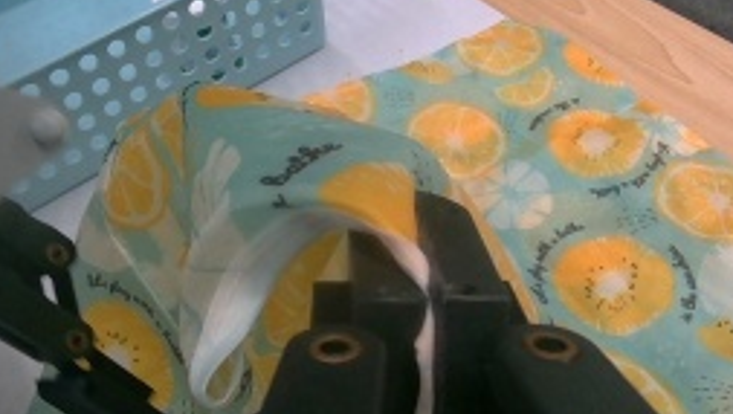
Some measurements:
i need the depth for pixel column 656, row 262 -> 279 mm or so.
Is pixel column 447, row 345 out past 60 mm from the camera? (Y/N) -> Y
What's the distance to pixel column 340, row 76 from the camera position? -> The camera is 374 mm from pixel column 340, row 76.
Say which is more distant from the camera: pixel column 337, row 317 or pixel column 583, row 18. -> My answer is pixel column 583, row 18.
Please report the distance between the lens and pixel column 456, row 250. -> 92 mm, roughly.
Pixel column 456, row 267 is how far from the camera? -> It's about 86 mm away.
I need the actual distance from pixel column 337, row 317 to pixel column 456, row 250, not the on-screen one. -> Roughly 20 mm.
